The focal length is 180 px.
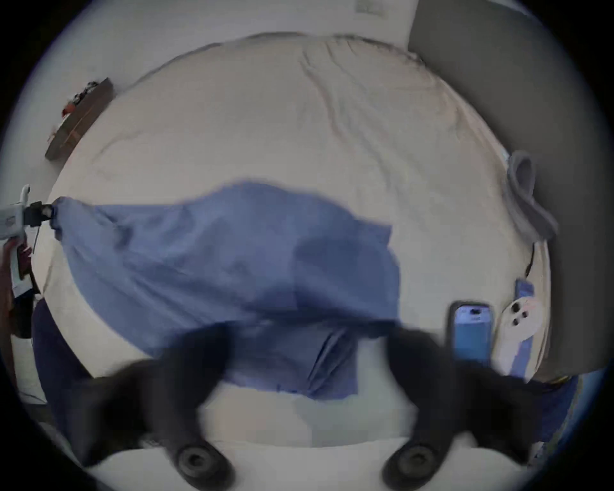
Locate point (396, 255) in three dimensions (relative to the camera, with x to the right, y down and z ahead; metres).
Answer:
(0.081, 0.009, 0.153)

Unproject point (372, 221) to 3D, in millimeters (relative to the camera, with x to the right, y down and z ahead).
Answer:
(61, -23, 161)

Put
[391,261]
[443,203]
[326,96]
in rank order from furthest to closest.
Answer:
1. [326,96]
2. [443,203]
3. [391,261]

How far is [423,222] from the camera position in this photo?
6.45 inches

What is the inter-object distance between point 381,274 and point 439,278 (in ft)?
0.223

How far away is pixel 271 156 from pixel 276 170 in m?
0.023

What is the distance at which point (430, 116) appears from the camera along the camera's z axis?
23.6 centimetres

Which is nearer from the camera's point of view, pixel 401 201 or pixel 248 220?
pixel 401 201

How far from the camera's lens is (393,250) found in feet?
0.508

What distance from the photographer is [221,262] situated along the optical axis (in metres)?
0.183

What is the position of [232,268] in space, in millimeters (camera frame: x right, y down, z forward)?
(-79, 24, 183)

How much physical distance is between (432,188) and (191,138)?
1.083 ft

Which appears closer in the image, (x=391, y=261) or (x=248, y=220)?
(x=391, y=261)

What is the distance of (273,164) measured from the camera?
0.589ft

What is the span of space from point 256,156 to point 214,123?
11.6 centimetres

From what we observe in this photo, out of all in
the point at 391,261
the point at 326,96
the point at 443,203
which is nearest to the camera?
the point at 391,261

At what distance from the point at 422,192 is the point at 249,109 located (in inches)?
10.45

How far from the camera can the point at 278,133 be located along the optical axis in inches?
7.69

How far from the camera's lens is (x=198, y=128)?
0.675ft

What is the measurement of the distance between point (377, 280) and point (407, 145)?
188 millimetres

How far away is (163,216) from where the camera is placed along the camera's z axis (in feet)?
0.518

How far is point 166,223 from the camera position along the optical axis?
153mm

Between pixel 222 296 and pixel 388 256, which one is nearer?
pixel 388 256
